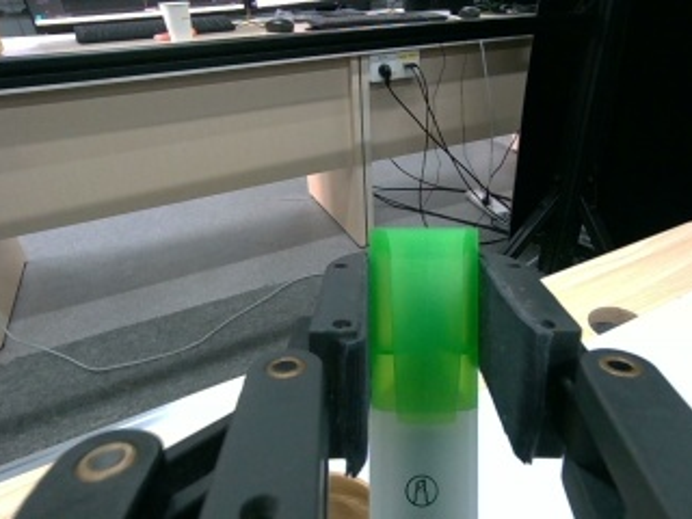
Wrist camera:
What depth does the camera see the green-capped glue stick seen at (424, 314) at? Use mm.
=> 93 mm.
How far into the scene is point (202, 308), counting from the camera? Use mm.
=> 1554 mm.
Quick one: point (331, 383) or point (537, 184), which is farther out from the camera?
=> Point (537, 184).
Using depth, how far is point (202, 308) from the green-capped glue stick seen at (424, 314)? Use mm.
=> 1544 mm.
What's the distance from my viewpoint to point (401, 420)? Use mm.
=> 92 mm.
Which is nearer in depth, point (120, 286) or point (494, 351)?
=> Point (494, 351).
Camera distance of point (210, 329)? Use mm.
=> 1463 mm.
